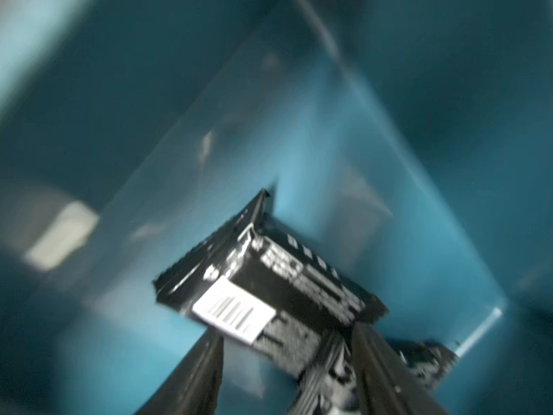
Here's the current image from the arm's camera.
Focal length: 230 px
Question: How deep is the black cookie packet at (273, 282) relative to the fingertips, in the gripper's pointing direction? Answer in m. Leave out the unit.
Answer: 0.008

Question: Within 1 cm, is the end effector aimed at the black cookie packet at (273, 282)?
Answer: no

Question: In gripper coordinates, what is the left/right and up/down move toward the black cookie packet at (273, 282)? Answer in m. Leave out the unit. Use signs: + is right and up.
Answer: (-0.005, 0.022)

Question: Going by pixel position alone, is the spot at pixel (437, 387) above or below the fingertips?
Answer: below

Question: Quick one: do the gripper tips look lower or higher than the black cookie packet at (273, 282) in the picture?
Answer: lower

